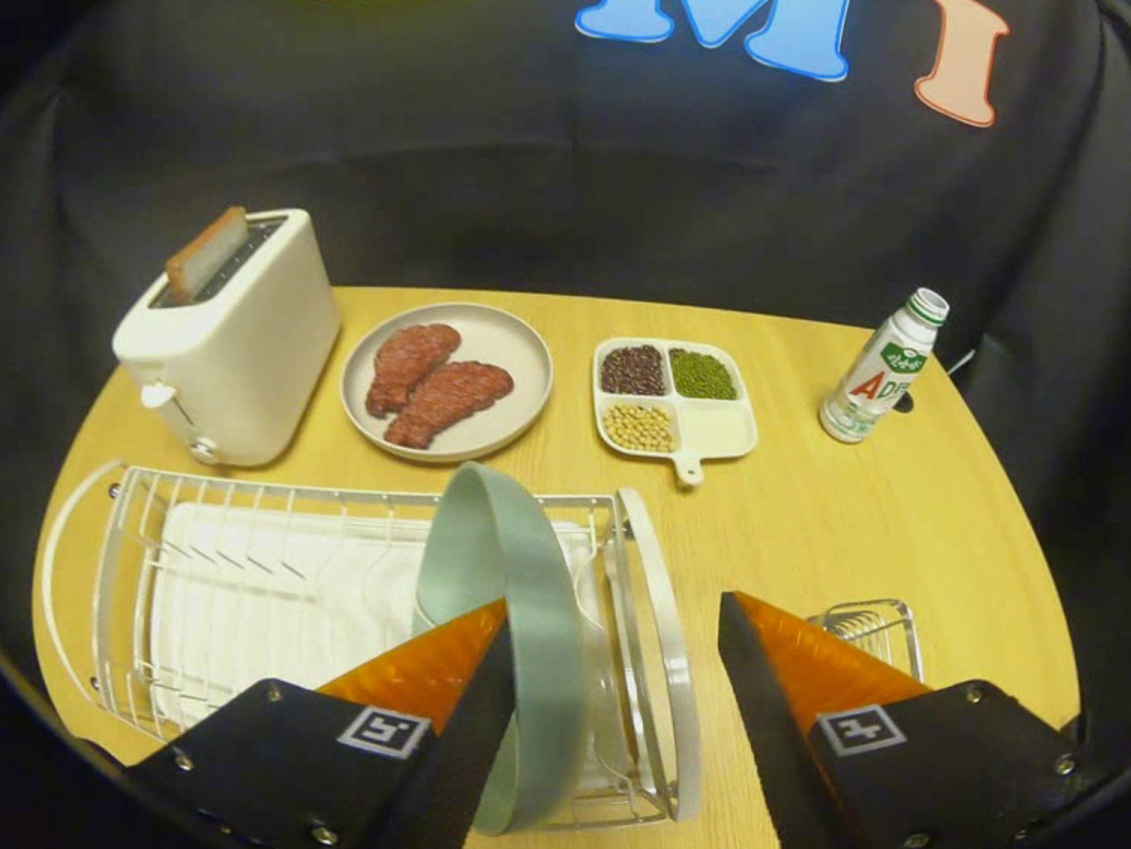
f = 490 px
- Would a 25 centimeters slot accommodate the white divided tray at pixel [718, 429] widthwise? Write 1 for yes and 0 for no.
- 1
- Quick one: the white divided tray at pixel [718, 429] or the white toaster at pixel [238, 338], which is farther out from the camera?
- The white divided tray, by depth.
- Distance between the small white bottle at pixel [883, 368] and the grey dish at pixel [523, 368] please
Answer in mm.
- About 336 millimeters.
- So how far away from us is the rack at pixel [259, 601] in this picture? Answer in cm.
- Estimated at 26.3 centimeters.
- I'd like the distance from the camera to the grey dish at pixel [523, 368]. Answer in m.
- Its depth is about 0.464 meters.
